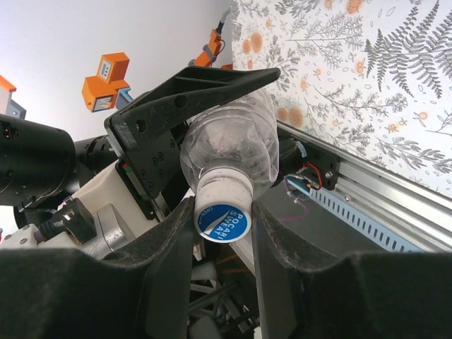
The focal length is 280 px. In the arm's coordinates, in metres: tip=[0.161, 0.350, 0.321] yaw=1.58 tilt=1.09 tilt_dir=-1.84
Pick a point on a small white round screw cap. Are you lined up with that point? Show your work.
Small white round screw cap: pixel (221, 212)
Going straight down, the gripper lands: right of the picture
Gap right in the picture ≈ 0.011 m (as if seen from straight overhead; perspective puts the point's pixel left of the landing spot)
Gap up in the picture ≈ 0.008 m
Picture right, in the arm's axes = (cos(yaw), sin(yaw)) = (cos(1.58), sin(1.58)) = (-0.009, 1.000)
Picture up, in the arm's axes = (-sin(yaw), cos(yaw)) = (-1.000, -0.009)
Move = gap right × picture right + gap up × picture up = 0.011 × (-0.009, 1.000) + 0.008 × (-1.000, -0.009) = (-0.008, 0.011) m
New position = tip + move = (0.161, 0.350) + (-0.008, 0.011) = (0.153, 0.361) m
Distance to move = √((-0.008)² + 0.011²) = 0.014 m
Lined up (within 0.02 m)? 0.014 < 0.02, so yes
